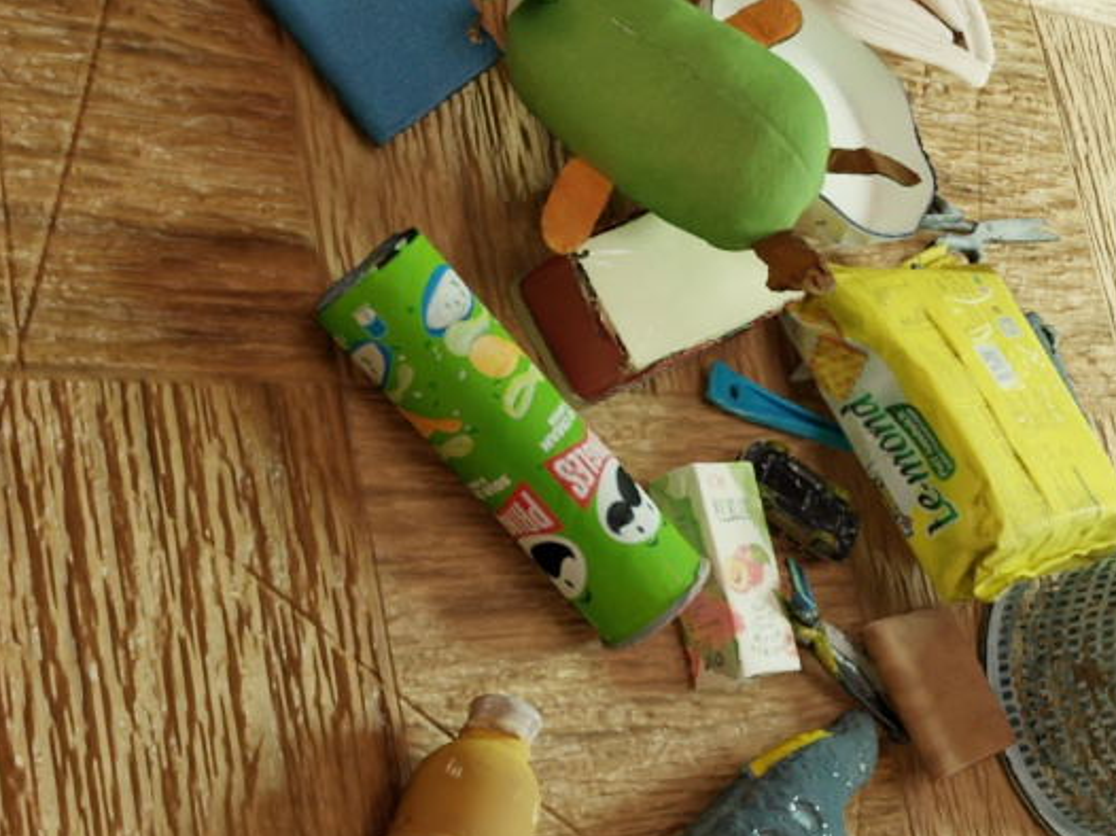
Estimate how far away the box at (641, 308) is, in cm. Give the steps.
Edges: (549, 359), (757, 258)
Real size parallel to the image plane: about 13.1 cm
Apparent size = sqrt((757 - 549)^2 + (359 - 258)^2) = 231 px
Focal length: about 1950 px
Distance from the camera = focal length * real size / apparent size = 1950 * 13.1 / 231 = 110.6 cm
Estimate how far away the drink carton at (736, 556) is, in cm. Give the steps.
Edges: (698, 462), (746, 682)
Real size parallel to the image plane: about 12.5 cm
Apparent size = sqrt((746 - 698)^2 + (682 - 462)^2) = 225 px
Distance from the camera = focal length * real size / apparent size = 1950 * 12.5 / 225 = 108.3 cm
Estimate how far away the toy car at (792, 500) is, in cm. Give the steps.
Edges: (739, 457), (855, 543)
Real size parallel to the image plane: about 8.5 cm
Apparent size = sqrt((855 - 739)^2 + (543 - 457)^2) = 144 px
Distance from the camera = focal length * real size / apparent size = 1950 * 8.5 / 144 = 115.1 cm
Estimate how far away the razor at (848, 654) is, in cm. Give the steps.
Edges: (781, 563), (905, 742)
Real size parallel to the image plane: about 12.5 cm
Apparent size = sqrt((905 - 781)^2 + (742 - 563)^2) = 218 px
Distance from the camera = focal length * real size / apparent size = 1950 * 12.5 / 218 = 111.8 cm
